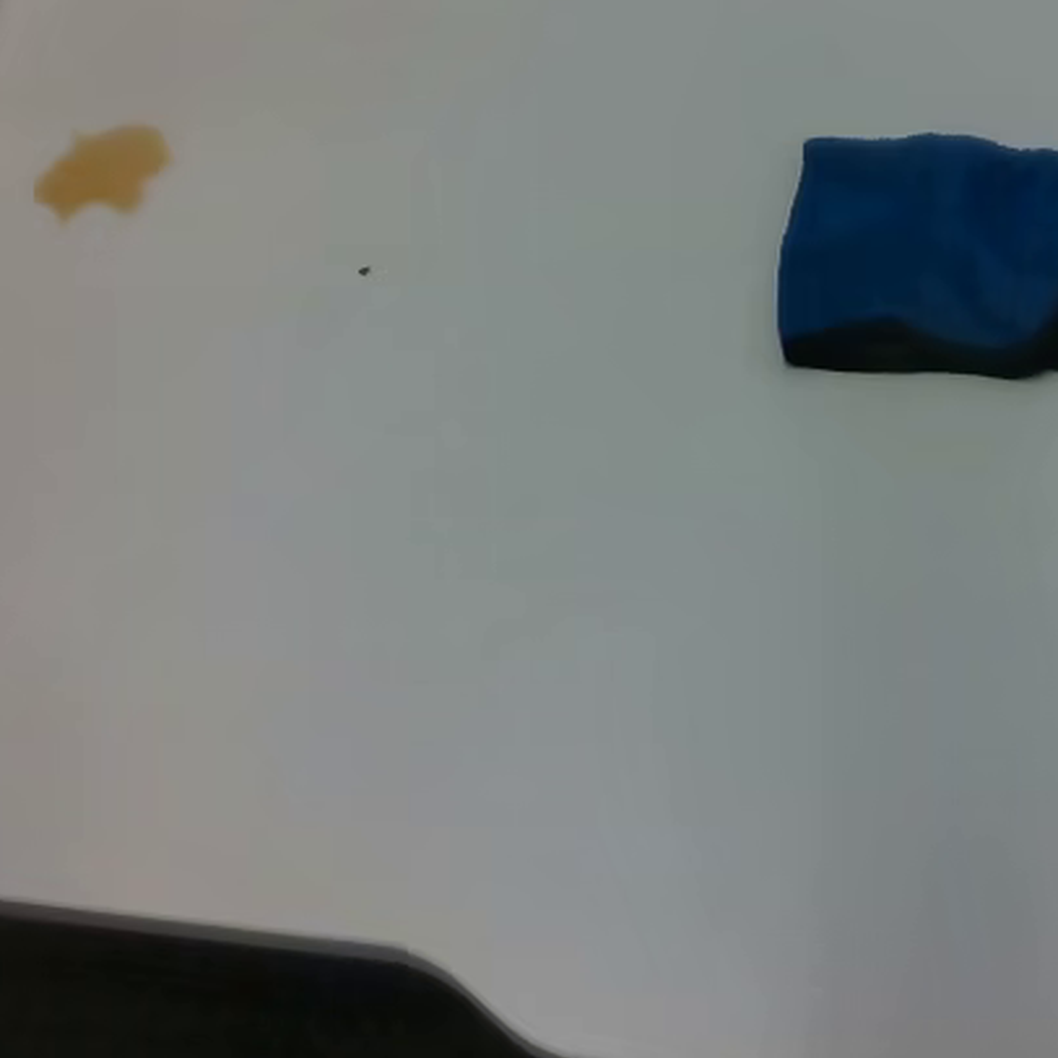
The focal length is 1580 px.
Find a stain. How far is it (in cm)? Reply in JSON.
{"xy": [107, 167], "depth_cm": 62.1}
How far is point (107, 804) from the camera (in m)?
0.485
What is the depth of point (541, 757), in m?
0.495
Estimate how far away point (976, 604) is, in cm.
52.6
